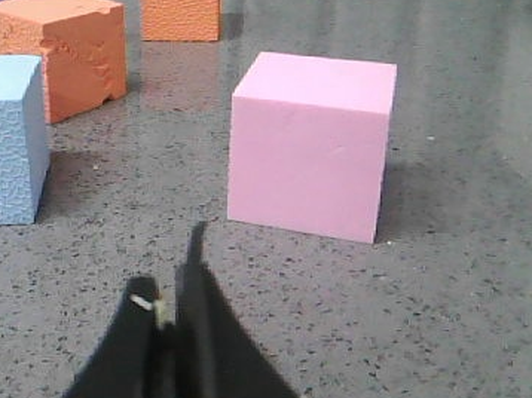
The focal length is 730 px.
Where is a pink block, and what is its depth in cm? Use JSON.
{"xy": [309, 116], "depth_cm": 29.0}
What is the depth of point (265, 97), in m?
0.294
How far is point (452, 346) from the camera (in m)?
0.247
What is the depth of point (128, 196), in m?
0.343
